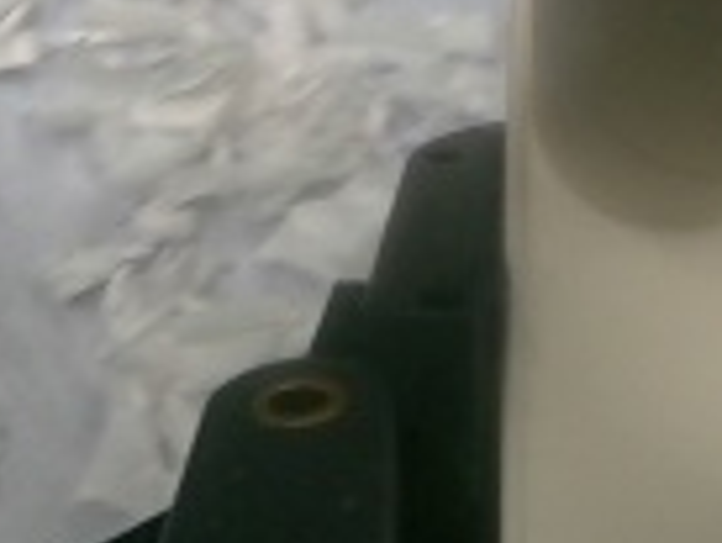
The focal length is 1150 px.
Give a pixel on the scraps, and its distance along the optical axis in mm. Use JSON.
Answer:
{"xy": [155, 60], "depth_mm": 253}

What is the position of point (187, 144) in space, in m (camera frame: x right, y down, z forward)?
(-0.035, -0.027, 0.245)

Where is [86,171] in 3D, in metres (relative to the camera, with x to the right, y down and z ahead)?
(-0.054, -0.021, 0.241)

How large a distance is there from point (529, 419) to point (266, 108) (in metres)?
0.175

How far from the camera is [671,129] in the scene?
8.9 cm

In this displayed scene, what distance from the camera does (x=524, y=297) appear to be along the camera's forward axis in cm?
9.0

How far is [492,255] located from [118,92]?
17.6 cm

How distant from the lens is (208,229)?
0.777 ft

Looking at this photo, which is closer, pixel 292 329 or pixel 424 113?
pixel 292 329

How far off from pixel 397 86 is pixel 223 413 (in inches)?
7.39

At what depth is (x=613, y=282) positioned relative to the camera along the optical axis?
0.292 ft

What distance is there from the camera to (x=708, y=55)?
0.081m

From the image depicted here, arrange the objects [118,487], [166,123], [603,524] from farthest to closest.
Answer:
[166,123] → [118,487] → [603,524]

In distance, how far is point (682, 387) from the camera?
8.3 centimetres

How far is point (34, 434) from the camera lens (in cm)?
21.7

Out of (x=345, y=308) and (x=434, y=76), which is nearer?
(x=345, y=308)

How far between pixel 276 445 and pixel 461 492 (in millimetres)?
16

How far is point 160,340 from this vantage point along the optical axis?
0.226 meters
